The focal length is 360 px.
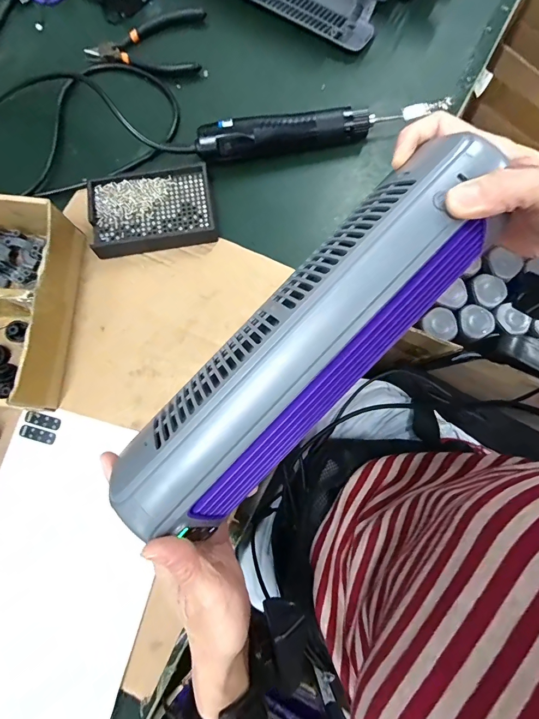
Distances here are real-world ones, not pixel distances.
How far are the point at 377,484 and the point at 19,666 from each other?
1.549ft

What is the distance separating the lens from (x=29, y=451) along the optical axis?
1.194 feet

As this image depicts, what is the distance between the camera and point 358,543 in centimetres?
35.9

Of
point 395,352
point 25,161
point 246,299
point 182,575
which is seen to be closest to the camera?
point 182,575

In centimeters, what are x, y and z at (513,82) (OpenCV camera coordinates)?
(47.7, -54.1, 70.1)

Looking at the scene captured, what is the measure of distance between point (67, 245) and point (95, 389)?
151 mm

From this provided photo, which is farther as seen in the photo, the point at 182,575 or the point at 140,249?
the point at 140,249

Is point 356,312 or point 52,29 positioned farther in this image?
point 52,29

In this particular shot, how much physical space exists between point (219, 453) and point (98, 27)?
22.73 inches

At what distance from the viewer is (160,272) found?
0.401 meters

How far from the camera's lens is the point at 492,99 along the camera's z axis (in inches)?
29.21

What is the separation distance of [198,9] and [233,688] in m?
0.697

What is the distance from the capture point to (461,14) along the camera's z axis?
453 millimetres

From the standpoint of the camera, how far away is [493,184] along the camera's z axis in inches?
7.34

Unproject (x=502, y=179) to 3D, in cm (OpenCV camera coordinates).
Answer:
(12.0, -9.3, 18.5)

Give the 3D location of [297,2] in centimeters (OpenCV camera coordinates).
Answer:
(3.5, -45.5, 45.8)

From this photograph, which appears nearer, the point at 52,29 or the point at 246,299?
the point at 246,299

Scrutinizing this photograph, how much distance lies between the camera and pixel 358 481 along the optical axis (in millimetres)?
425

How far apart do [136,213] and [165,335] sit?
0.142 m

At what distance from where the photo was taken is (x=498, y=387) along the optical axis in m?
0.659

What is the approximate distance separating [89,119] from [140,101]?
7.0 centimetres

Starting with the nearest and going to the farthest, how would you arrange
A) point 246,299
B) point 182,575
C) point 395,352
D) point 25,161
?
point 182,575 → point 246,299 → point 25,161 → point 395,352

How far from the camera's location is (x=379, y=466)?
42.2 centimetres
